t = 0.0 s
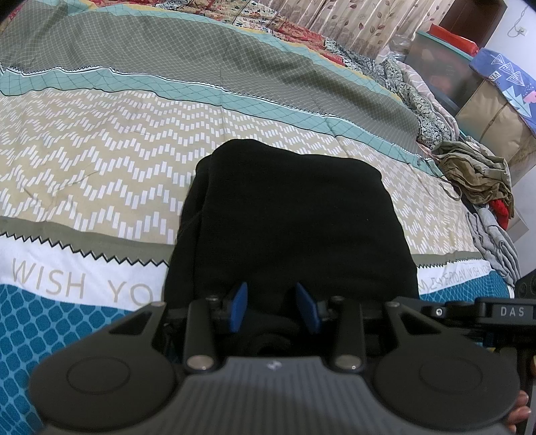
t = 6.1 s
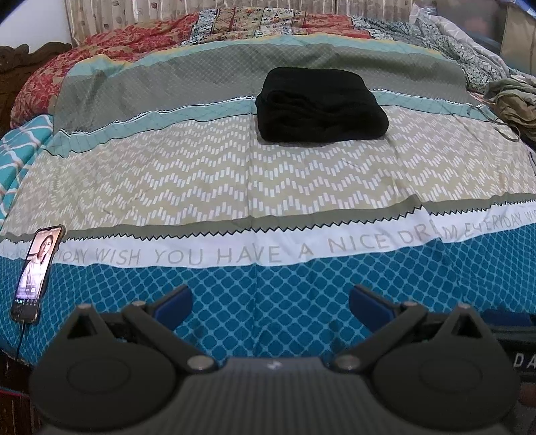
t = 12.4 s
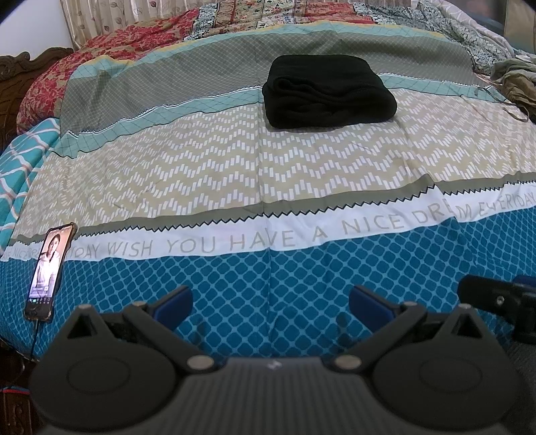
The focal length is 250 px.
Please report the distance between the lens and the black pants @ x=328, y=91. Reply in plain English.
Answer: It's about 31.4 centimeters away.
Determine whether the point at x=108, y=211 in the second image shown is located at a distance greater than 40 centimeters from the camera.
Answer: No
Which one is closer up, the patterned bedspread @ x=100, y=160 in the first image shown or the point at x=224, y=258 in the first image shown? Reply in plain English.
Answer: It looks like the point at x=224, y=258 in the first image shown is nearer.
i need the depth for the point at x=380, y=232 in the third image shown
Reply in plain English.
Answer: The point at x=380, y=232 in the third image shown sits about 21.2 centimeters away.
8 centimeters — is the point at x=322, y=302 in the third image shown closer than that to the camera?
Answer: No
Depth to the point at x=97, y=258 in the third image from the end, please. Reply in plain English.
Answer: About 14.1 centimeters from the camera.
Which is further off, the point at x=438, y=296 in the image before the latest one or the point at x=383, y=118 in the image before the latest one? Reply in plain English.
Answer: I'd go with the point at x=383, y=118 in the image before the latest one.
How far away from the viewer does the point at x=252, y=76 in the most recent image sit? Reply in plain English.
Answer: Its depth is about 51.2 centimeters.
